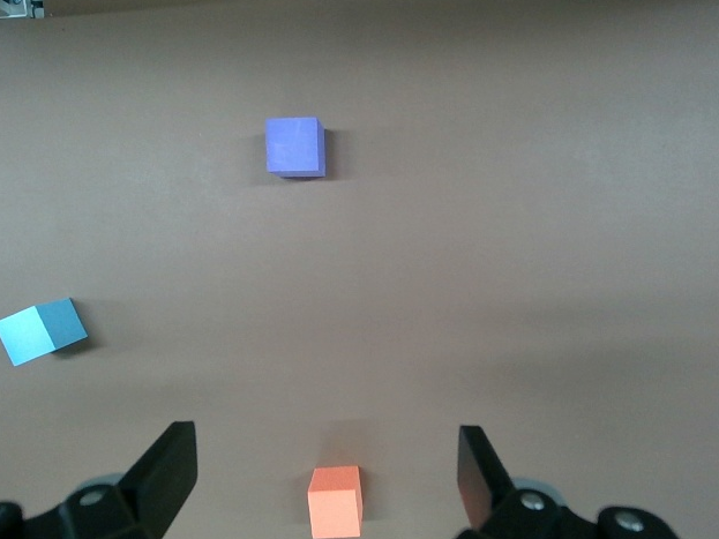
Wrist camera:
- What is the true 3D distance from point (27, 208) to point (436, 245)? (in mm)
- Roughly 547 mm
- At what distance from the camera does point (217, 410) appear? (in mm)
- Roughly 609 mm
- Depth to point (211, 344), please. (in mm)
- Roughly 600 mm
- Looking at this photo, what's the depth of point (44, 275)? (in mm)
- Roughly 601 mm
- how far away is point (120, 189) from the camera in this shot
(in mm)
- Roughly 585 mm
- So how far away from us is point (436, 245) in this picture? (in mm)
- Roughly 571 mm
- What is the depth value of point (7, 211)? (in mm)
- Roughly 595 mm
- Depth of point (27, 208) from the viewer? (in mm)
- Roughly 593 mm
